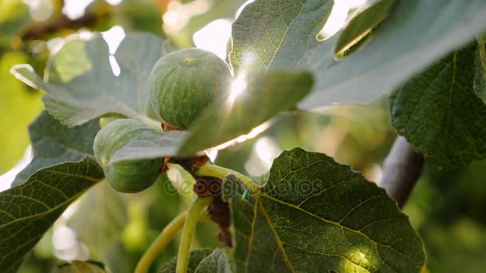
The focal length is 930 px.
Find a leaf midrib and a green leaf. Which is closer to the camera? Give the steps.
Leaf midrib: at (336, 223), depth ≈ 43.1 cm
Green leaf: at (97, 78), depth ≈ 55.6 cm
Comparison: 43.1 < 55.6
Closer: leaf midrib
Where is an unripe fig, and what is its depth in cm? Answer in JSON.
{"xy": [186, 85], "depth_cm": 40.2}
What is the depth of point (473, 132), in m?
0.481
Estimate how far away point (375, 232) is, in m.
0.427
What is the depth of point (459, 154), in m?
0.484
